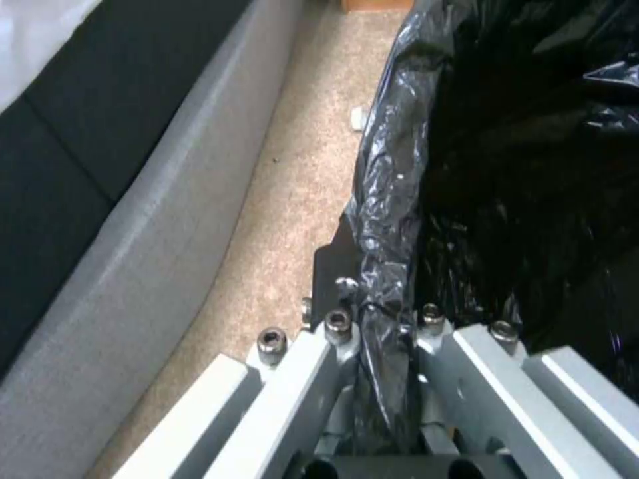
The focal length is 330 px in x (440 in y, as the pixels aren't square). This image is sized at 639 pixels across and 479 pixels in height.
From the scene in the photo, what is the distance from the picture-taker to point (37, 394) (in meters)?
0.34

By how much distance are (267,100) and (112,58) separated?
34.4cm

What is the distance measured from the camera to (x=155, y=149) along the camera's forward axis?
0.43 meters

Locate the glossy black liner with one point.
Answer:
(393, 279)

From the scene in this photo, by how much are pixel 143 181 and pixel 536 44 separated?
417mm

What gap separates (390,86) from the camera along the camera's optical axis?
11.4 cm

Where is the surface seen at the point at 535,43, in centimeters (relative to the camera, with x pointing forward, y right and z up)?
(15.4, 10.4, 7.3)

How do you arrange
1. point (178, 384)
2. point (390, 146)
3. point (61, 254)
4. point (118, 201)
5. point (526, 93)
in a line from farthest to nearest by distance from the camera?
point (178, 384), point (118, 201), point (61, 254), point (526, 93), point (390, 146)

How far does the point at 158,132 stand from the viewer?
1.423 ft

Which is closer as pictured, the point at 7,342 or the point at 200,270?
the point at 7,342

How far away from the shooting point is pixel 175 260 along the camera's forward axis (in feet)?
1.48

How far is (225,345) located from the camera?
1.626 ft

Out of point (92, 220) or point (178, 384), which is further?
point (178, 384)

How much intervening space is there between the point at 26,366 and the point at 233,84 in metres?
0.39

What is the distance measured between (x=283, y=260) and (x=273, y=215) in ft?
0.27

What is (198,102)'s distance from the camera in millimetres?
473

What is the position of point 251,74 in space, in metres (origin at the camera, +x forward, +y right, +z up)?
(0.586, -0.124, 0.234)

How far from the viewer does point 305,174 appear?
62.8cm
